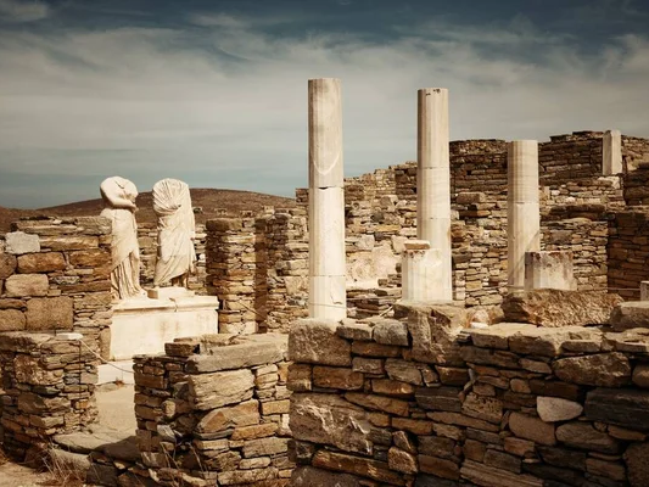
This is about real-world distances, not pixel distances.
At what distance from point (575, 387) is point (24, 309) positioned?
805cm

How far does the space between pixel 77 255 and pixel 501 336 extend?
7.54 meters

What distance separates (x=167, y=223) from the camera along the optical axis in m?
13.8

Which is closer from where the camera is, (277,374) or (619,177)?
(277,374)

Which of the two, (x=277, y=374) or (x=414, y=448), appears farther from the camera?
(x=277, y=374)

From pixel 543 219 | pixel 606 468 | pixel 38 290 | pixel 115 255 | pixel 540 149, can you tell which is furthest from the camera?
pixel 540 149

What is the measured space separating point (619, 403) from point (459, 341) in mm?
1097

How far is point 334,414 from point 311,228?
485 cm

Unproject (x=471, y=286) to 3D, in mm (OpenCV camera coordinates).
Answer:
(2683, 787, 14477)

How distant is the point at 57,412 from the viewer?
853 cm

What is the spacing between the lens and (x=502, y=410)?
4778 millimetres

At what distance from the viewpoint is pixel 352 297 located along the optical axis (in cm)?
1288

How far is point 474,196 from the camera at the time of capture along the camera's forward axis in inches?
649

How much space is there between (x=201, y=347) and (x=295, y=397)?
1.59m

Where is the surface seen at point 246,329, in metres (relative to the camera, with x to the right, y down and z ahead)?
(-1.47, 1.62, 14.96)

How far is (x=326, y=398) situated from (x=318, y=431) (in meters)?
0.24

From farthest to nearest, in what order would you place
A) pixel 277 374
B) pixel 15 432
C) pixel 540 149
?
pixel 540 149 → pixel 15 432 → pixel 277 374

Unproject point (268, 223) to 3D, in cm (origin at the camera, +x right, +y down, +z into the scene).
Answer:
(-112, -40, 1583)

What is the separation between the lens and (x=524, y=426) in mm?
4631

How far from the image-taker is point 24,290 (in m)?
10.4

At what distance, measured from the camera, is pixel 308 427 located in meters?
5.73

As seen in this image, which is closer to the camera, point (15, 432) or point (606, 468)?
point (606, 468)

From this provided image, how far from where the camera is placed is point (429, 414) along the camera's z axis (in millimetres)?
5137
